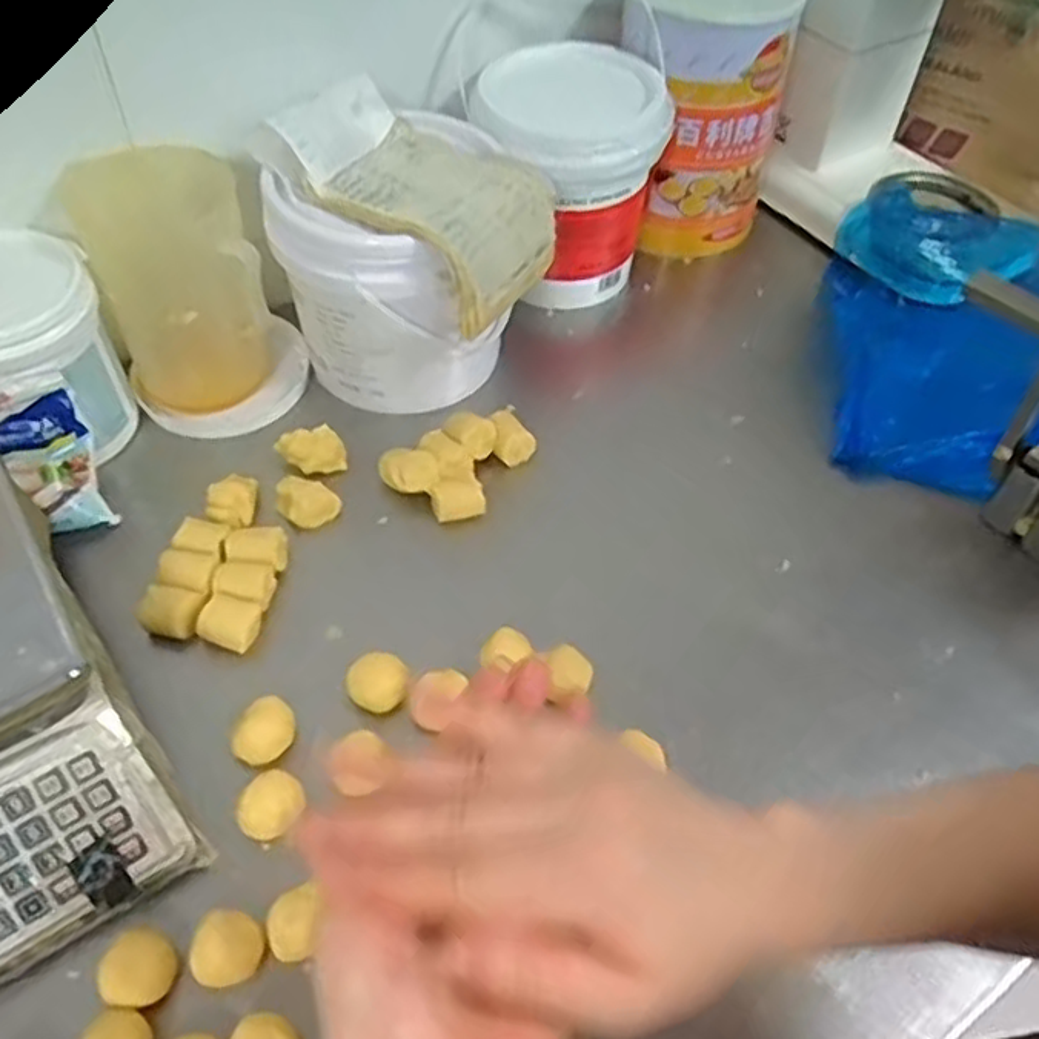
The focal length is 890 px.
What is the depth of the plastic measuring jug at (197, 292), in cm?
78.2
